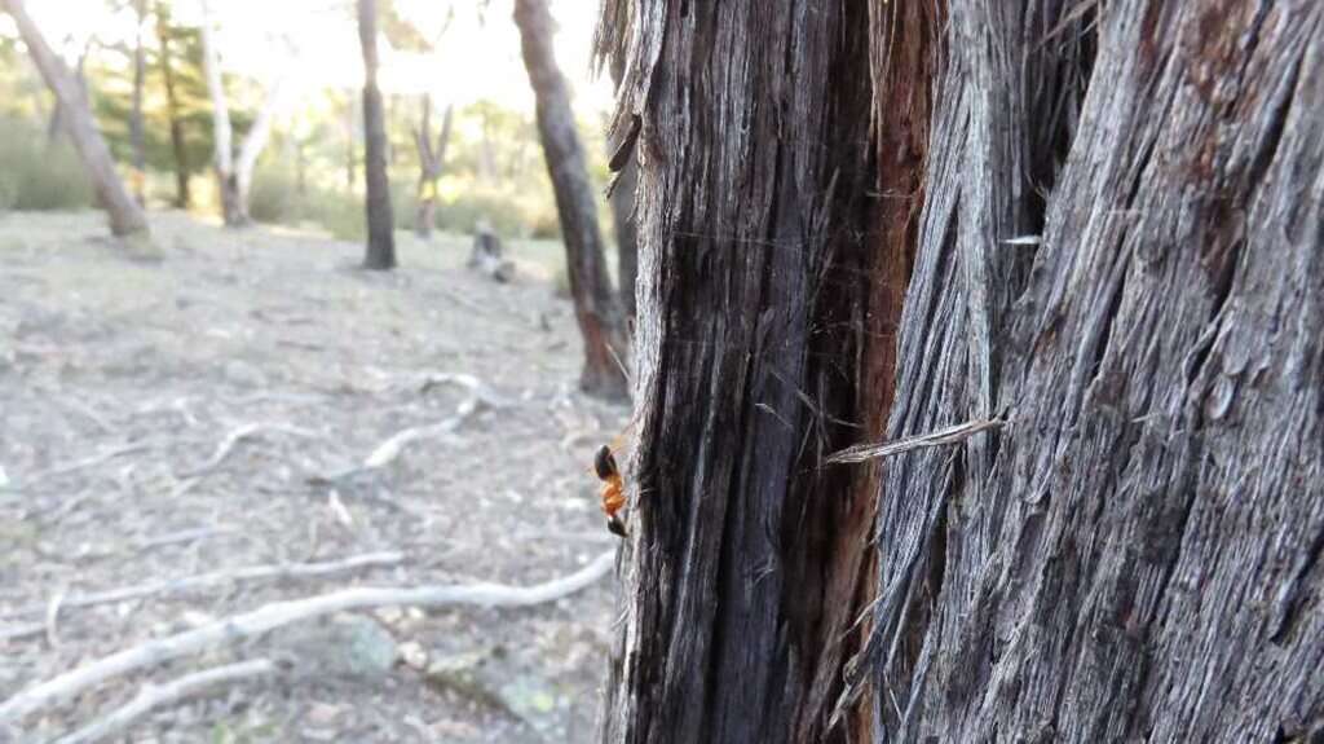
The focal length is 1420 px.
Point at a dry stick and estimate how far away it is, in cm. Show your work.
Pixel: (167, 696)
Endpoints: (56, 742), (268, 660)
Size in pixels = √((268 − 56)² + (742 − 660)²) = 227 px
Actual size ≈ 35.0 cm
Depth = focal length × actual size ÷ size in pixels = 1420 × 35.0 ÷ 227 = 218.9 cm
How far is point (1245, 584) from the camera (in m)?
1.135
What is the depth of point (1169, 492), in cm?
114.4
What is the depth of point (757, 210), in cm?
127.2
